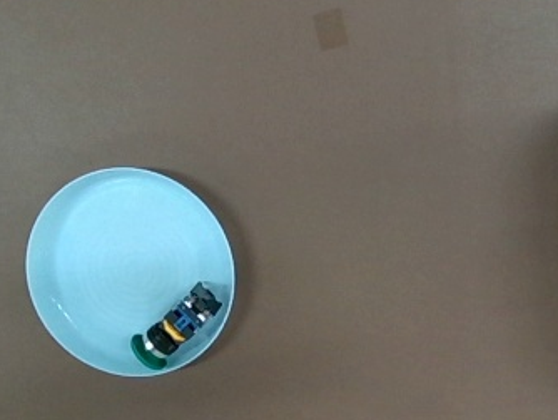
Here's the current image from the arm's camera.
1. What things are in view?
A light blue plate, a push button switch with a green cap, and a small brown patch on a brown surface.
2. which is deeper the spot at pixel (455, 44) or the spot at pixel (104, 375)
Probably the spot at pixel (104, 375).
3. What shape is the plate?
Round
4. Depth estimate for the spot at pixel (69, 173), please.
Its depth is about 587 millimetres.
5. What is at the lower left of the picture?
It is a light blue plate with a green-capped push button switch on it.
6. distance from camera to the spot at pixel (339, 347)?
Its depth is about 567 millimetres.
